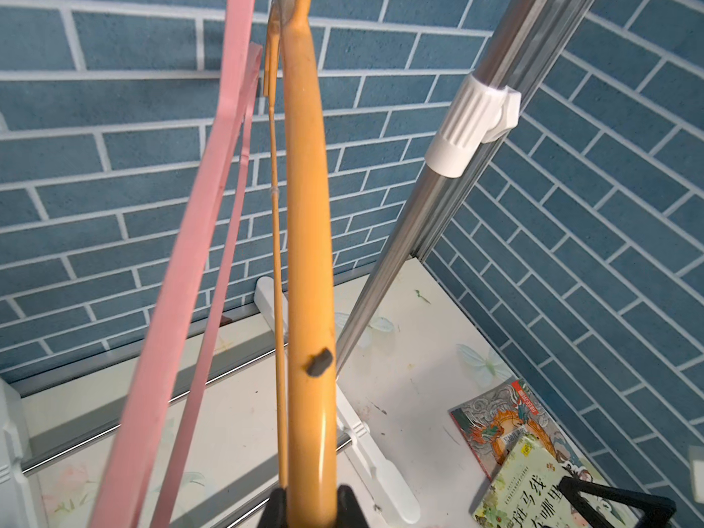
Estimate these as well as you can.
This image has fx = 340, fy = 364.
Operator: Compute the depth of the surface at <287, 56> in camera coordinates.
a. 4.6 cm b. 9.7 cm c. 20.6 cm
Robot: b. 9.7 cm
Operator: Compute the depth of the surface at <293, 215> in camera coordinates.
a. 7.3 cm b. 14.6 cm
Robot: a. 7.3 cm
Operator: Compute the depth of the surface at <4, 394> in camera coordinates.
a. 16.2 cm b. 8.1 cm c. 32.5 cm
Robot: c. 32.5 cm
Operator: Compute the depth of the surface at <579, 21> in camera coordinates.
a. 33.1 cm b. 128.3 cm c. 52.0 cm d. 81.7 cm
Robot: c. 52.0 cm
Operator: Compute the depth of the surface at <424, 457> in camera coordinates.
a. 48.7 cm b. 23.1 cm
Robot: a. 48.7 cm
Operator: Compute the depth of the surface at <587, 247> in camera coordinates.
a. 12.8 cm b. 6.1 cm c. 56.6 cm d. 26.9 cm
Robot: c. 56.6 cm
